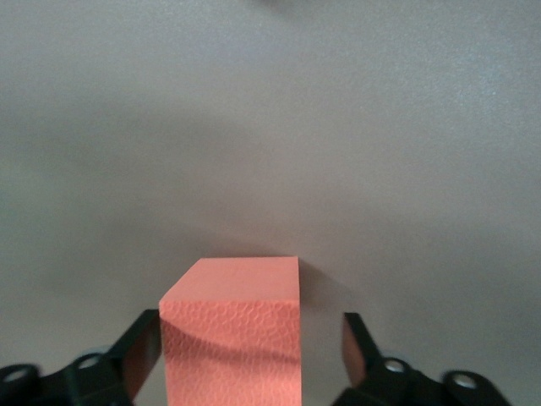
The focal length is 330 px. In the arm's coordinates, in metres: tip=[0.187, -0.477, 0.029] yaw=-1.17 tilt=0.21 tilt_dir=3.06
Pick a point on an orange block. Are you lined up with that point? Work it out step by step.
Orange block: pixel (232, 330)
Going straight down, the gripper lands at: (252, 330)
Error right in the image ~ -0.002 m
Error up in the image ~ 0.024 m
Image right, in the arm's axes = (cos(yaw), sin(yaw)) = (cos(-1.17), sin(-1.17)) = (0.390, -0.921)
Image up, in the arm's axes = (-sin(yaw), cos(yaw)) = (0.921, 0.390)
Move = error right * image right + error up * image up = -0.002 * (0.390, -0.921) + 0.024 * (0.921, 0.390) = (0.021, 0.011) m
Target = tip + move = (0.187, -0.477) + (0.021, 0.011) = (0.208, -0.466) m
Length of the move = sqrt(0.021**2 + 0.011**2) = 0.024 m
Lined up (within 0.02 m)? 0.024 >= 0.02, so no
